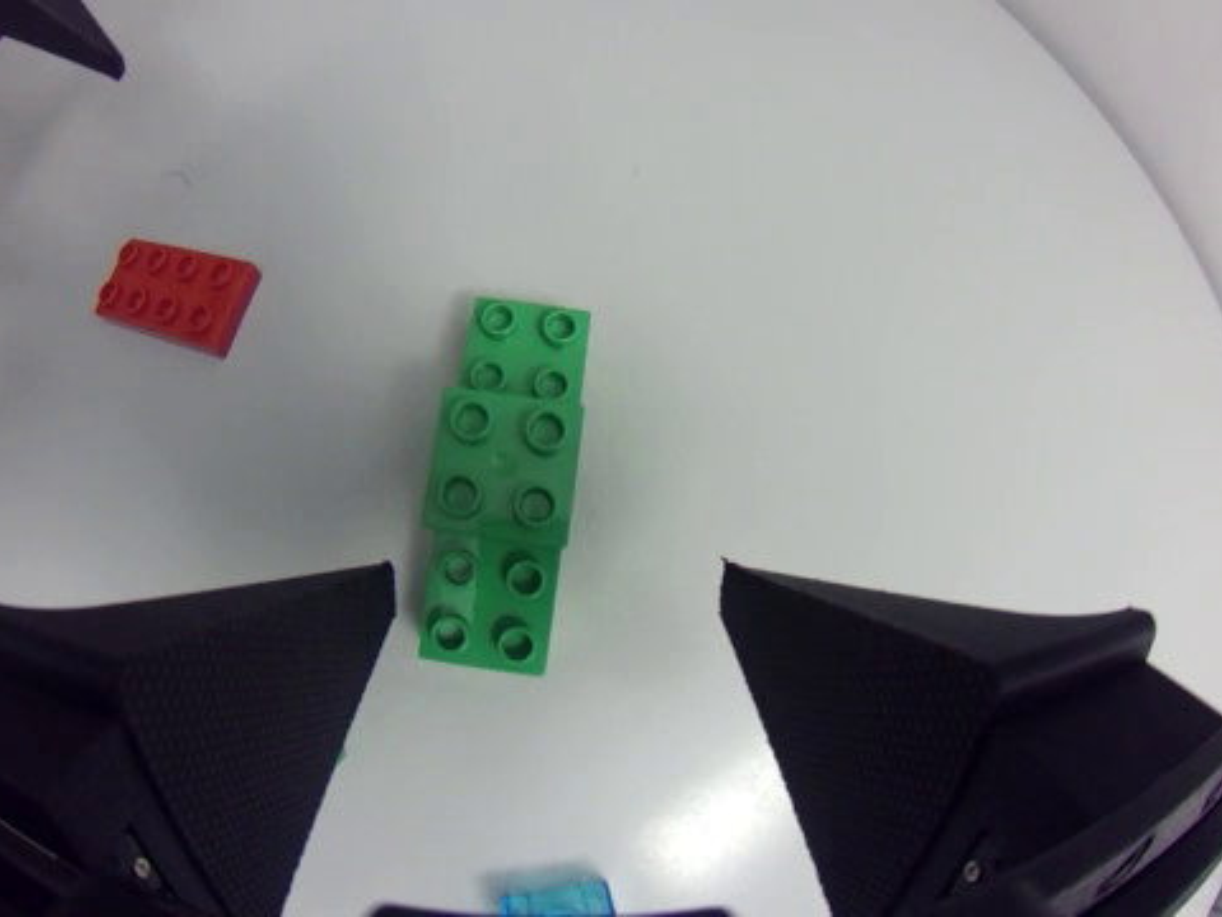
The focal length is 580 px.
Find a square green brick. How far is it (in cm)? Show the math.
Pixel: (500, 495)
Edge pixels: (494, 536), (512, 395)
Size in pixels = √((512 - 494)² + (536 - 395)²) = 142 px
Physical size ≈ 3.1 cm
Depth = focal length × physical size / size in pixels = 580 × 3.1 / 142 = 12.7 cm
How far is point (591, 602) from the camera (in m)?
0.155
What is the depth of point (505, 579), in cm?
13.3
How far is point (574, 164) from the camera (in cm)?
18.7
